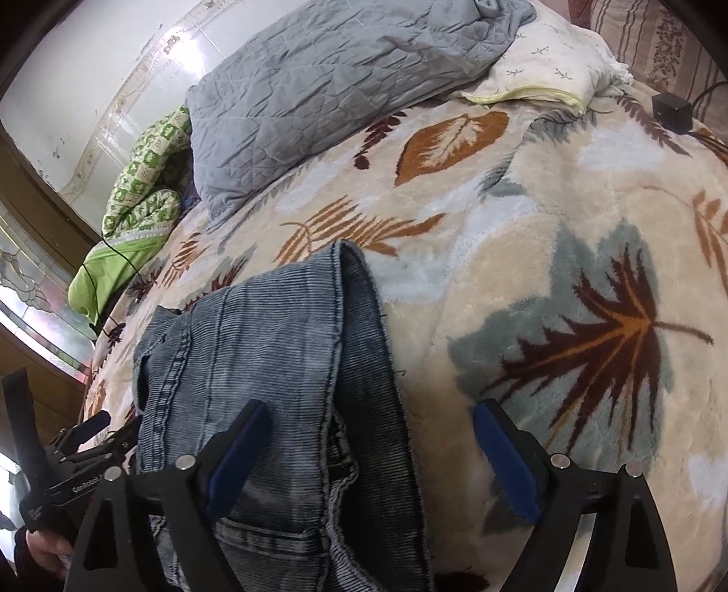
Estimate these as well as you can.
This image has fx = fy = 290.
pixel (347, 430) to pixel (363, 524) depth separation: 0.026 metres.
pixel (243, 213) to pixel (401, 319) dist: 0.389 metres.
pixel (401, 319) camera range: 0.154 metres.
